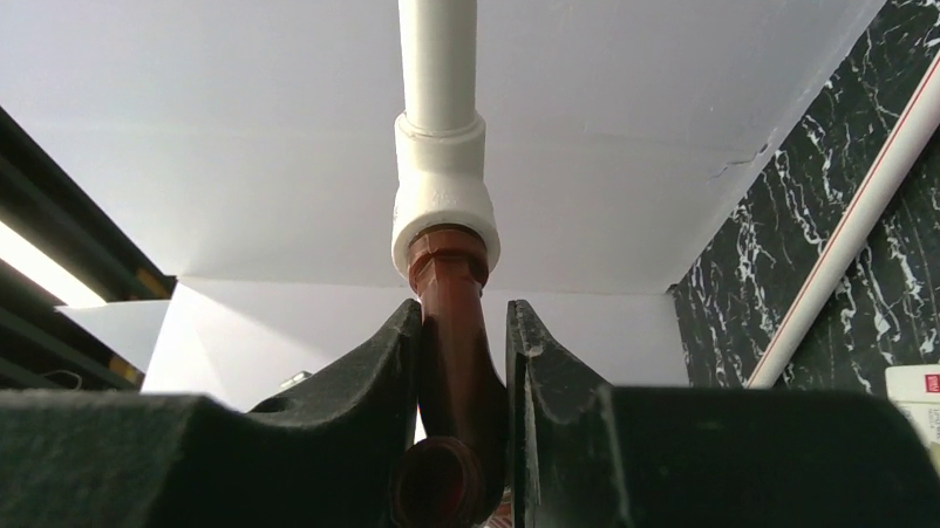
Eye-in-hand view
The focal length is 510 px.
The gap from the gripper tips to the brown faucet is around 6cm.
